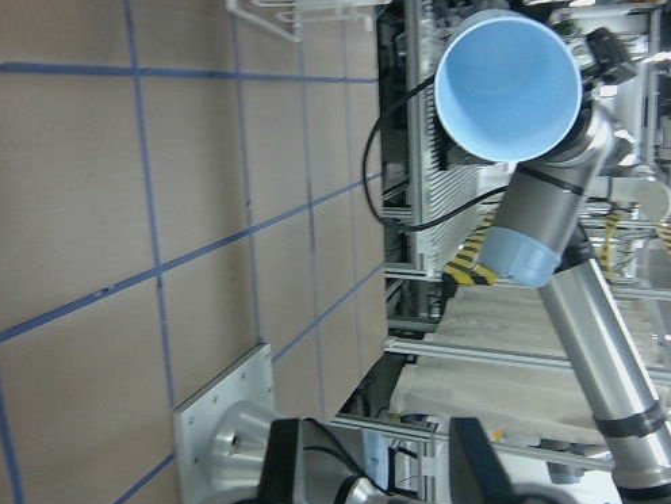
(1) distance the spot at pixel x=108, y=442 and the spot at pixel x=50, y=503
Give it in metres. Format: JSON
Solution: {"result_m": 0.081}
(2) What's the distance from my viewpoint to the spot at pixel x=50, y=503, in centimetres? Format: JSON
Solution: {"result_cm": 61.2}
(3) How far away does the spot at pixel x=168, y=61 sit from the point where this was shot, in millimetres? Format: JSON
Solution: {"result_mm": 687}
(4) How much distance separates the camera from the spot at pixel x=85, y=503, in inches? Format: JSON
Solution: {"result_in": 25.7}
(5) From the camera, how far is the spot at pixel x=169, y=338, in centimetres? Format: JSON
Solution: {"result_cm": 74.6}
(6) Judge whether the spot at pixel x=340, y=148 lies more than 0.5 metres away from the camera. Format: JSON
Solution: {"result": true}
